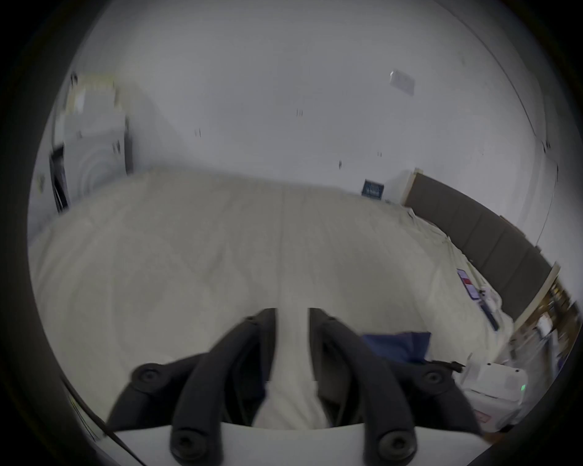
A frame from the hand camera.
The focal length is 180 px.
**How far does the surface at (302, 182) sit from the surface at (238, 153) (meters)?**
approximately 0.472 meters

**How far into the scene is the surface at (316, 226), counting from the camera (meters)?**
approximately 0.588 meters

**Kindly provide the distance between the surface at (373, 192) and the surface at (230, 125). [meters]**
approximately 1.102 meters

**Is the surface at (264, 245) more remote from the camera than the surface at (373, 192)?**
no

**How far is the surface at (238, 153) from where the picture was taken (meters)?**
approximately 1.017 meters

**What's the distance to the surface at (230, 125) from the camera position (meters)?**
approximately 0.921 meters

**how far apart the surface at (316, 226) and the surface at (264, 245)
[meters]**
approximately 0.220 meters

